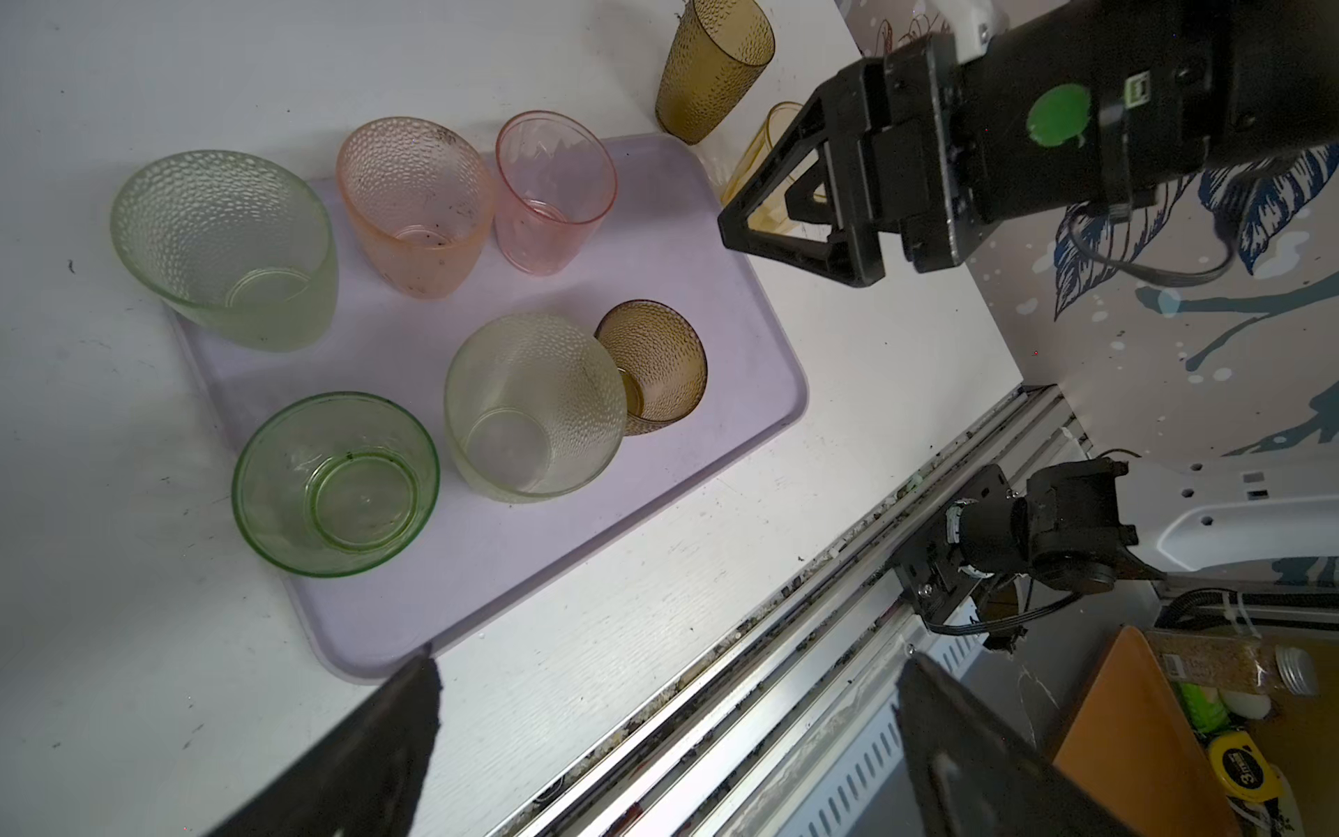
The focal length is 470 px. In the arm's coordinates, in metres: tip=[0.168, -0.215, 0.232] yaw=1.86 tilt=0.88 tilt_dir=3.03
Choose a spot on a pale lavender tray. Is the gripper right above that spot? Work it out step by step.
Pale lavender tray: pixel (490, 550)
Where the gripper would land: (505, 613)
Gap right in the picture ≈ -0.011 m
Gap up in the picture ≈ 0.033 m
Picture right, in the arm's axes = (cos(yaw), sin(yaw)) = (cos(1.86), sin(1.86)) = (-0.285, 0.958)
Picture up, in the arm's axes = (-sin(yaw), cos(yaw)) = (-0.958, -0.285)
Move = gap right · picture right + gap up · picture up = -0.011 · (-0.285, 0.958) + 0.033 · (-0.958, -0.285) = (-0.028, -0.020) m
Goal = tip + move = (0.168, -0.215) + (-0.028, -0.020) = (0.140, -0.235) m
Length of the move = √((-0.028)² + (-0.020)²) = 0.034 m
Lined up (within 0.02 m)? 0.034 ≥ 0.02, so no
